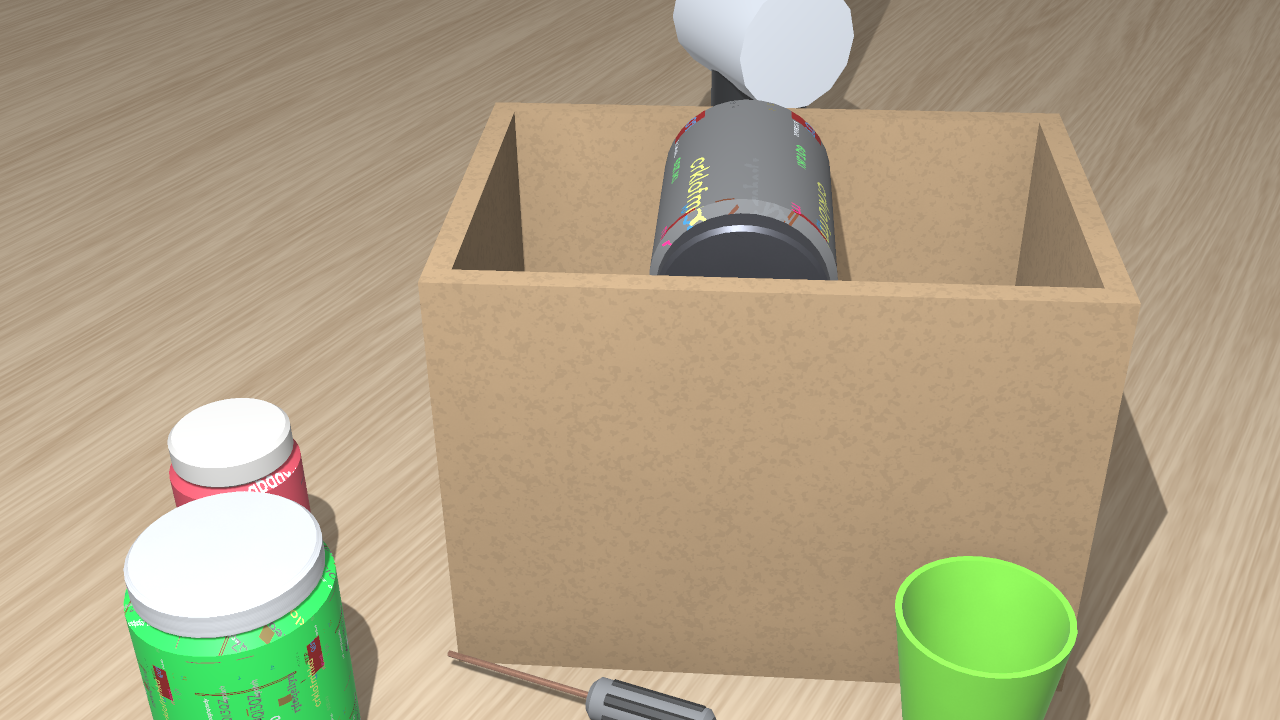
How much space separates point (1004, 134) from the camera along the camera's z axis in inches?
29.42

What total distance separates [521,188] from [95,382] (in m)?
0.354

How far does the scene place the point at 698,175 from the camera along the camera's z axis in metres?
0.664

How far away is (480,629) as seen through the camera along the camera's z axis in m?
0.710

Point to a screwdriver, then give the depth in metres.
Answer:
(613, 697), 0.672 metres

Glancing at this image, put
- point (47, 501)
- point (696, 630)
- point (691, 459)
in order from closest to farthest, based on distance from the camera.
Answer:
point (691, 459) < point (696, 630) < point (47, 501)

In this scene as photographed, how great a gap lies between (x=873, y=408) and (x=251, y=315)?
0.552 metres

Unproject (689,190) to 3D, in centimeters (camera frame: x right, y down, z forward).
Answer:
(2.3, -7.8, 65.7)

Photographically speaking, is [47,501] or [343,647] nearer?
[343,647]

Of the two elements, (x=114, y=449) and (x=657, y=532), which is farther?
(x=114, y=449)

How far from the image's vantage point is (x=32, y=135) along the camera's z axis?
1.296 m

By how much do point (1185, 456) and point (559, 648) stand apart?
0.409 m

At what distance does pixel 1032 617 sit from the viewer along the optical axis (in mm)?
646

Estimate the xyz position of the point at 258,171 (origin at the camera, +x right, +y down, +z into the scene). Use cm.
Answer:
(-32.8, -16.2, 122.5)

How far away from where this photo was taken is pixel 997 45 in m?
1.464

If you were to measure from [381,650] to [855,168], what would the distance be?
35.5cm

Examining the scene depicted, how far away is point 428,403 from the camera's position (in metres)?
0.921

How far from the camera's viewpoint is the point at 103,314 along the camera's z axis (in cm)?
102.2
